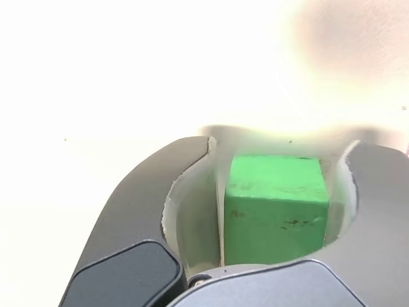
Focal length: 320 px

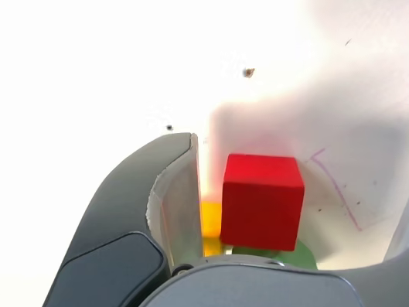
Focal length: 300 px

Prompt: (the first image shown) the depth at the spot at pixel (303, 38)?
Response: 0.130m

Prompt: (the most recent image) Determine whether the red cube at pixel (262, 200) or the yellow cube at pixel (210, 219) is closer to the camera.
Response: the red cube

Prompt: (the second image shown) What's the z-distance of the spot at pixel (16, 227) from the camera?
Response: 0.244m

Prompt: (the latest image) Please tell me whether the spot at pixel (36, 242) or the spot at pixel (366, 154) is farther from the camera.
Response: the spot at pixel (36, 242)

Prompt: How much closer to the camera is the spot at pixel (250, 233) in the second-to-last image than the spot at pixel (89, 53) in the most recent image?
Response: 0.055m

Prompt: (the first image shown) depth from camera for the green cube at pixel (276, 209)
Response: 0.120m

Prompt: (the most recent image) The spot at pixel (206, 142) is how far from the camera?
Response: 0.189m

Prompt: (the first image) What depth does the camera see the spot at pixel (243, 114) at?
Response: 0.148m

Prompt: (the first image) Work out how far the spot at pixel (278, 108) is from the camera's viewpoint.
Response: 0.144m

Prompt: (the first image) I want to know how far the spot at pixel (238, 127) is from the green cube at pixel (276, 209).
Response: 0.048m

